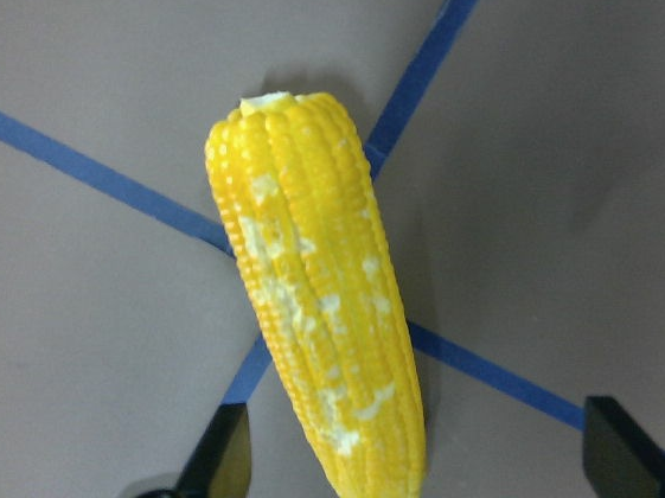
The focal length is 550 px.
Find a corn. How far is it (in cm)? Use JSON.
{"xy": [286, 163], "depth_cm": 15.9}
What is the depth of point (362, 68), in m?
0.196
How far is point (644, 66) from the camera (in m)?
0.197
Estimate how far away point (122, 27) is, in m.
0.189
